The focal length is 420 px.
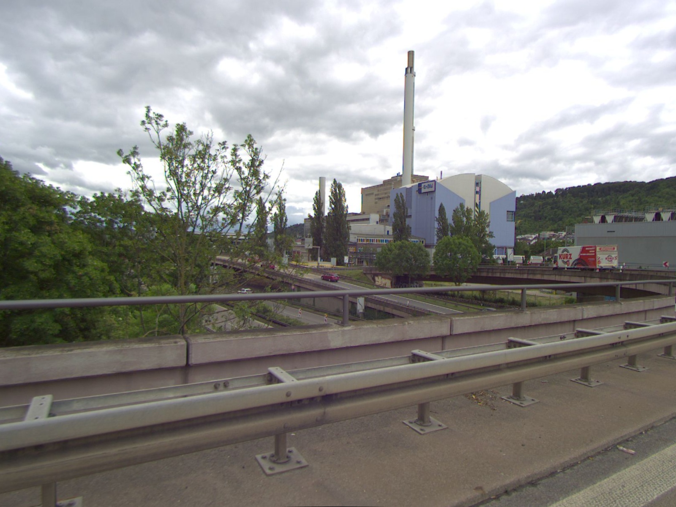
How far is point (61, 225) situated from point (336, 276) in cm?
6007

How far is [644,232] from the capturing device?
3122 inches

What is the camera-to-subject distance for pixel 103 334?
1929cm

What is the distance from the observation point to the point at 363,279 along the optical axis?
75.1 m

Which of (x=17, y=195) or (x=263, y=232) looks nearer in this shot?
(x=263, y=232)

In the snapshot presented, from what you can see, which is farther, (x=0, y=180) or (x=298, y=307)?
(x=298, y=307)

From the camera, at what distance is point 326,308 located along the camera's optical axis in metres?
64.3

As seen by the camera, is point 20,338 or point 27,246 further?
point 20,338

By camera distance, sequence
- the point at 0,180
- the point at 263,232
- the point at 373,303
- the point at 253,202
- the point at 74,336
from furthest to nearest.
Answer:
1. the point at 373,303
2. the point at 74,336
3. the point at 0,180
4. the point at 263,232
5. the point at 253,202

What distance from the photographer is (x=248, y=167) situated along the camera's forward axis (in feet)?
35.0

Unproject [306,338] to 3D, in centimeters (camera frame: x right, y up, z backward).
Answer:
(-343, -888, -4517)

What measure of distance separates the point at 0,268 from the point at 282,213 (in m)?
14.8

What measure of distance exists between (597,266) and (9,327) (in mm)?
52804

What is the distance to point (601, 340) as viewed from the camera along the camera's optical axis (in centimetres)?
458

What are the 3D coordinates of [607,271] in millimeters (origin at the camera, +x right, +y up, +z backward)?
(25040, -1561, -38658)

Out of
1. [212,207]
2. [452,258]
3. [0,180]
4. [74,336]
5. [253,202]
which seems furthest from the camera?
[452,258]

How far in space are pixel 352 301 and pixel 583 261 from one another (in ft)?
97.8

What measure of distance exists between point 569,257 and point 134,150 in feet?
177

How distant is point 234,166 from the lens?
10.4 meters

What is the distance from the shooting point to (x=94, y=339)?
20406mm

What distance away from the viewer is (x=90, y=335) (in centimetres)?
1949

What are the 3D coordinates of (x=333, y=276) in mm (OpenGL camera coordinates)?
(-850, -4069, -77418)

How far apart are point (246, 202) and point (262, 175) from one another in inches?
36.5
